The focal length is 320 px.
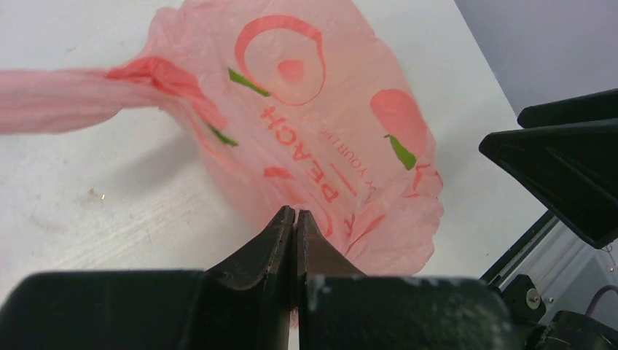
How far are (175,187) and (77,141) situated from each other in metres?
0.102

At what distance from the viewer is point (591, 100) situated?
20.7cm

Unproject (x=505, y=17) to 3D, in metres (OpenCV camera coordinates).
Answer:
(0.319, -0.260, 0.502)

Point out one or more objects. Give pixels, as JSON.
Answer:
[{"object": "bag", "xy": [313, 109]}]

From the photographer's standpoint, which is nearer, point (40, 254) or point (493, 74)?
point (40, 254)

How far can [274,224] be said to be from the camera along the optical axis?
0.119 meters

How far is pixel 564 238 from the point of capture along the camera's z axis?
0.524m

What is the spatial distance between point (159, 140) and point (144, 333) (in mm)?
341

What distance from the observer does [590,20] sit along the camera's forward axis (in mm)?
423

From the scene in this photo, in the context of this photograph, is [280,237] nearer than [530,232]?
Yes

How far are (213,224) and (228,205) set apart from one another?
0.084 ft

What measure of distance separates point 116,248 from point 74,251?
0.035 m

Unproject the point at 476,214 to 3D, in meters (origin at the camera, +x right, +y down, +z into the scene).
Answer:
(0.251, 0.052, 0.466)

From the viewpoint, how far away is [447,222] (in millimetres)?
446

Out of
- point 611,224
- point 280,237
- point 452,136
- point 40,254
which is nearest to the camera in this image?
point 280,237

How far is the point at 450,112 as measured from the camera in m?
0.475

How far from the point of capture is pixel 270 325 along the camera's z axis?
70mm

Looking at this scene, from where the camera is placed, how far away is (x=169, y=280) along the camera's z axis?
33 mm
